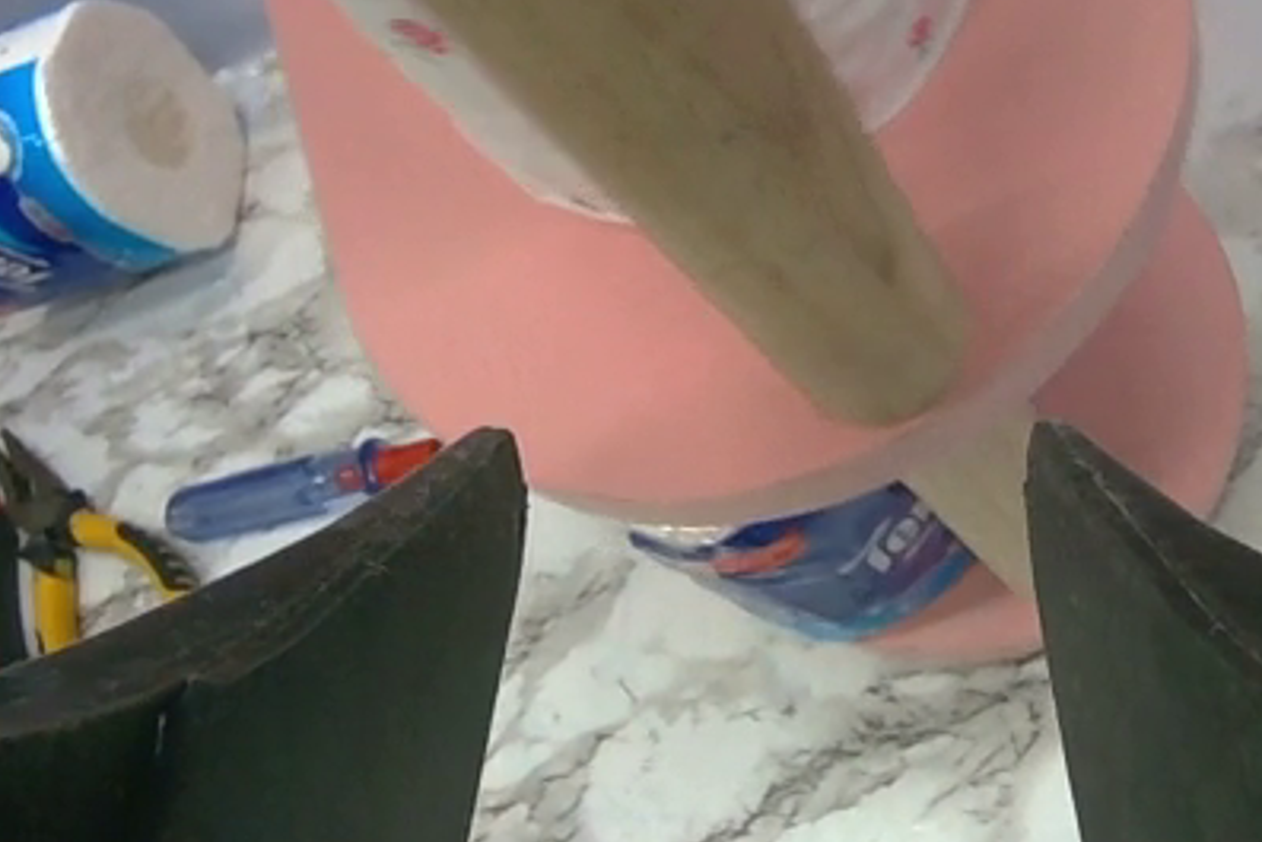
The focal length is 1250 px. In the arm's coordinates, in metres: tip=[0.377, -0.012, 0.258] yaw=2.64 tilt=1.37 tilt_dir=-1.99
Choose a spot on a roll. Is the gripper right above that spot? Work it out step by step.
Roll: at (52, 160)
Going straight down, the gripper lands at: (1090, 735)
Offset right in the image ≈ -0.350 m
Offset up in the image ≈ 0.210 m
Image right, in the arm's axes = (cos(yaw), sin(yaw)) = (cos(2.64), sin(2.64)) = (-0.877, 0.481)
Image up, in the arm's axes = (-sin(yaw), cos(yaw)) = (-0.481, -0.877)
Move = offset right · image right + offset up · image up = -0.350 · (-0.877, 0.481) + 0.210 · (-0.481, -0.877) = (0.206, -0.353) m
Goal = tip + move = (0.377, -0.012) + (0.206, -0.353) = (0.583, -0.365) m
Distance to move = √(0.206² + (-0.353)²) = 0.409 m
Lined up (within 0.02 m)? 0.409 ≥ 0.02, so no
